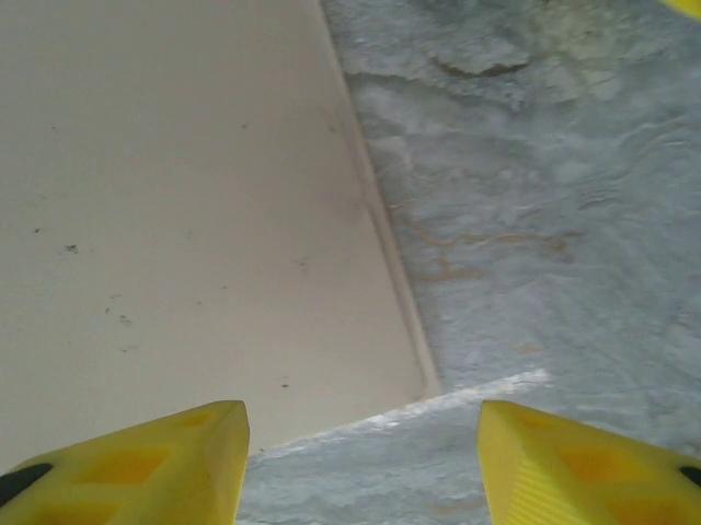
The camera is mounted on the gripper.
> For this image, is the spot at pixel [170, 191] less than 9 centimeters away from the camera?
no
> Could you estimate how far the spot at pixel [478, 482] is from the camera? Answer in centimeters. Roughly is fine.
20
> how far is it the spot at pixel [170, 191] to the spot at pixel [161, 291]
Answer in centimeters. Roughly is fine.
5
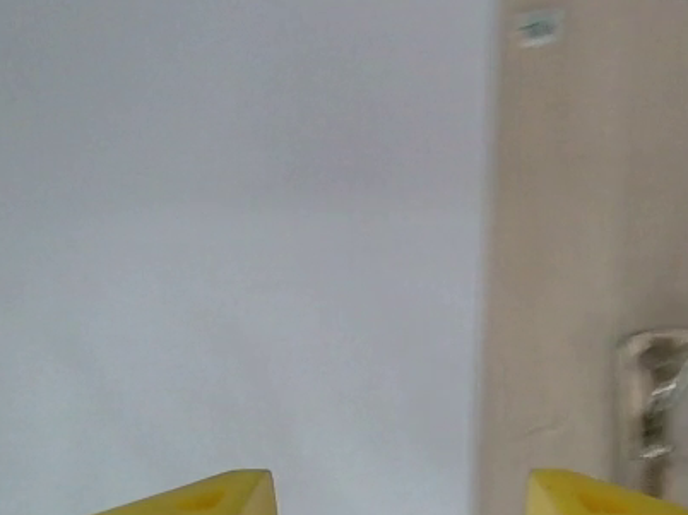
> For this image, is the spot at pixel [385, 98] less than 40 centimeters away from the camera?
yes
> Could you estimate how far the spot at pixel [151, 231] is from the camera? Answer in centimeters. Roughly is fine.
20
> how far is it the spot at pixel [151, 231] to the spot at pixel [541, 100]
Answer in centimeters. Roughly is fine.
12
